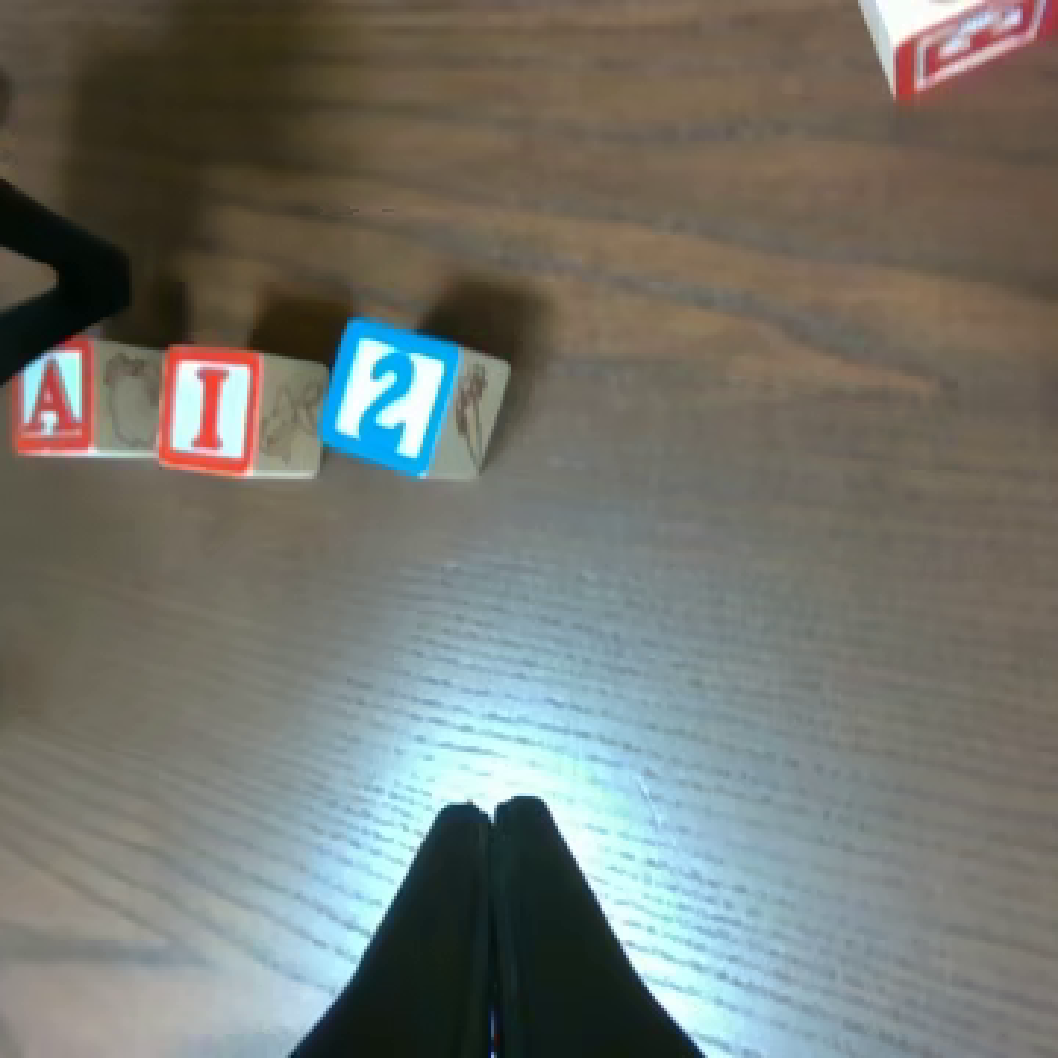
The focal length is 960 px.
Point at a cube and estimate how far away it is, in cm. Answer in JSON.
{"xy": [242, 398], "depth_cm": 22.8}
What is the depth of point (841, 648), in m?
0.204
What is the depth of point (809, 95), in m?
0.203
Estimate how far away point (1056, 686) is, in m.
0.188
